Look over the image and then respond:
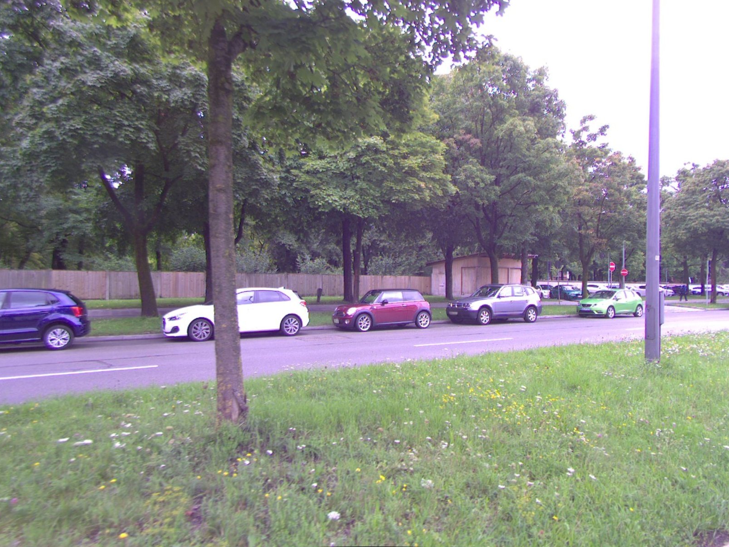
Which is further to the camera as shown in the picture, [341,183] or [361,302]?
[341,183]

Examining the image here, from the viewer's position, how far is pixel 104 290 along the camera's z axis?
29816mm

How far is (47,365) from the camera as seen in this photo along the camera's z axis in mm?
8236

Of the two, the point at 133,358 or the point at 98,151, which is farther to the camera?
the point at 98,151

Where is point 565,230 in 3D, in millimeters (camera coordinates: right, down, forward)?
(13137, -2666, 29089)

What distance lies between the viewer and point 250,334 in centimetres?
1356

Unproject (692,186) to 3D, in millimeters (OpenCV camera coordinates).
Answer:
(25859, -6585, 34809)

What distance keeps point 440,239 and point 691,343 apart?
21845mm

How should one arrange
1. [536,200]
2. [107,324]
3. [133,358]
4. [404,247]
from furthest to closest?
[404,247], [536,200], [107,324], [133,358]

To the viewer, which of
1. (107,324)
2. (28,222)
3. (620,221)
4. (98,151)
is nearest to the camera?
(98,151)

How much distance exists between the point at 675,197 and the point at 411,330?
32.1 metres

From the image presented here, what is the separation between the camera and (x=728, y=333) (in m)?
9.69

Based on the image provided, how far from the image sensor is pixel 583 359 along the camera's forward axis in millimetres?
6883

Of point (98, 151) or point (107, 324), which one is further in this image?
point (107, 324)

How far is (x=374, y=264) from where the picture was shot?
1623 inches

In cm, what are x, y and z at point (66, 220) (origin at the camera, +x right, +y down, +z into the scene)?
(-1946, -334, 2982)

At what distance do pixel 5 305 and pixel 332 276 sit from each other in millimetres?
28616

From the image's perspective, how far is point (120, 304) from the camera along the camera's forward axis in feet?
67.8

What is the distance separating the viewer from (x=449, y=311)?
18473mm

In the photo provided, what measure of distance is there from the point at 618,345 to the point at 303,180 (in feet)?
40.8

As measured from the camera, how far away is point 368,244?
204 feet

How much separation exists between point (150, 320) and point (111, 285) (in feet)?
59.3

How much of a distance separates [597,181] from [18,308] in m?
26.3
